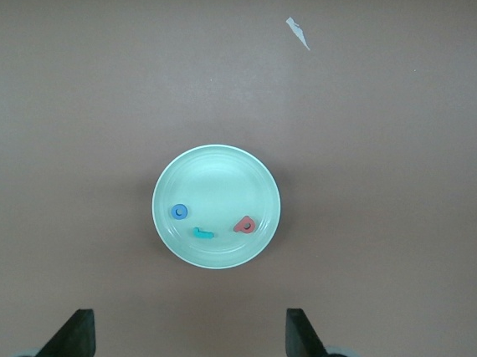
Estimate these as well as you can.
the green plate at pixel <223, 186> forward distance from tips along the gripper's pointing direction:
0.36 m
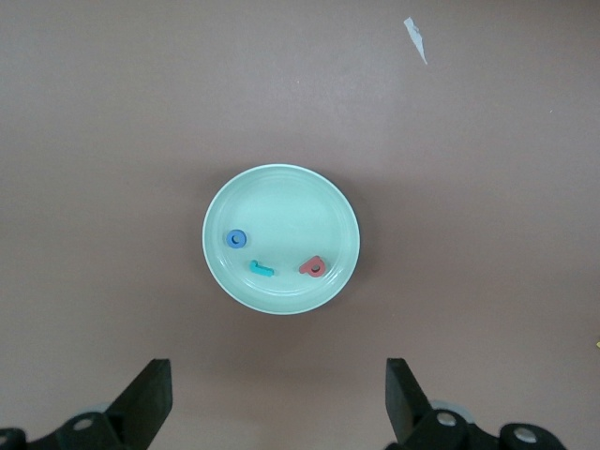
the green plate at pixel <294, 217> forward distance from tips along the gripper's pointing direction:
0.31 m
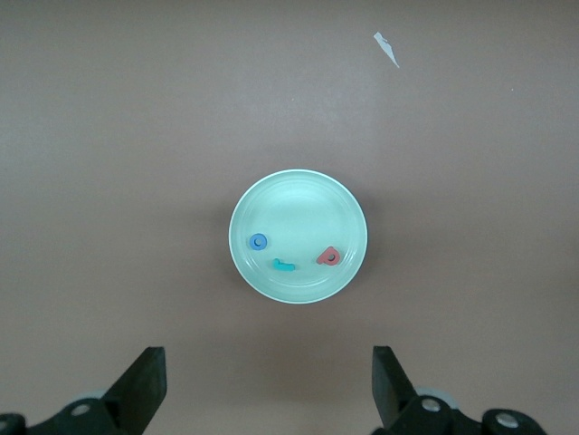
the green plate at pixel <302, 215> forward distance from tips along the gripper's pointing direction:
0.36 m
